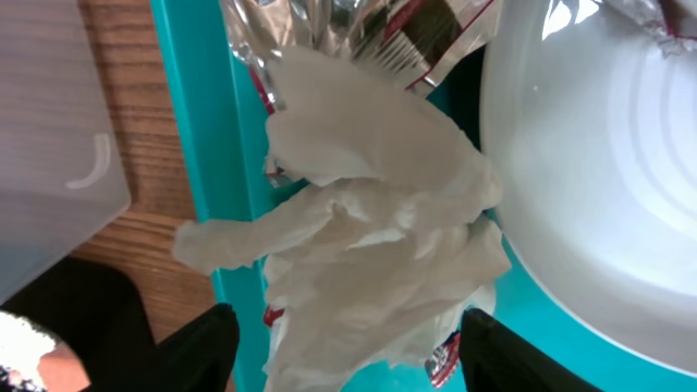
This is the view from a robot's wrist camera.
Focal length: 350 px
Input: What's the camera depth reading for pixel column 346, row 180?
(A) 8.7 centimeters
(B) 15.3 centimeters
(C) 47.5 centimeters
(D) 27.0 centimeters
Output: (A)
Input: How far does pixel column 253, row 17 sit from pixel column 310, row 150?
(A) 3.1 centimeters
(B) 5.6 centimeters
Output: (A)
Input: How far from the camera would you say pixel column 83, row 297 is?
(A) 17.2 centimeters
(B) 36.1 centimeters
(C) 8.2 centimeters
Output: (A)
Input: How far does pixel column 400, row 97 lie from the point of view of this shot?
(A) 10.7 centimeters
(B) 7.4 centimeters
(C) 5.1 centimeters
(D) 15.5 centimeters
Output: (B)
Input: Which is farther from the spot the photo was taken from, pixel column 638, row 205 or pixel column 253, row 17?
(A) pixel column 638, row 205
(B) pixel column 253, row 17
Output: (A)
